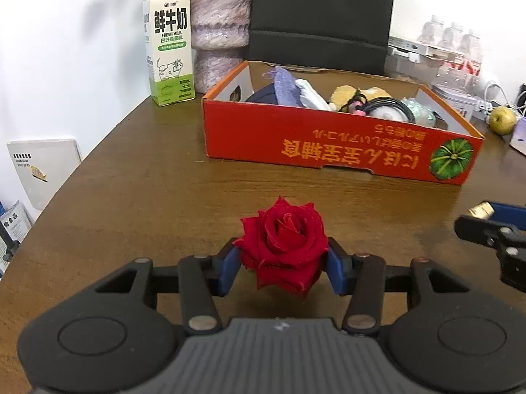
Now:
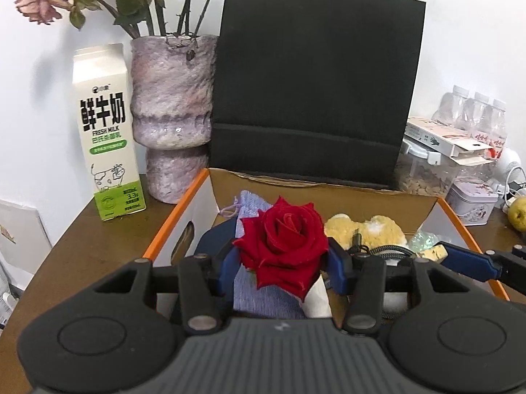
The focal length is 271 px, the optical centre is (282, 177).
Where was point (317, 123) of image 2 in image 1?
[326, 30]
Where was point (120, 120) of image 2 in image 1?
[183, 27]
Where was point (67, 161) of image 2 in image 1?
[113, 85]
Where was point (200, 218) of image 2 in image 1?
[244, 90]
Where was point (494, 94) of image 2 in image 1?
[469, 25]
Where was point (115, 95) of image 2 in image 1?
[180, 10]
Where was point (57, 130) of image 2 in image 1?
[105, 59]
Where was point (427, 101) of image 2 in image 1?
[412, 28]
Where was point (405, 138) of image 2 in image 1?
[391, 45]
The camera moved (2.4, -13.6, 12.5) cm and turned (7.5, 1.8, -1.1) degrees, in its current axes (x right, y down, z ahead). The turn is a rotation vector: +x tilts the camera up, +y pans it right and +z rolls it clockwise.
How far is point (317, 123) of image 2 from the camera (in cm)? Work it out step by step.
In image 1: (326, 30)
Lens distortion: too large to triangulate
Estimated depth ≈ 33.9 cm
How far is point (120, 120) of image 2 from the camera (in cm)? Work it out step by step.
In image 1: (183, 27)
Lens distortion: too large to triangulate
Estimated depth ≈ 28.6 cm
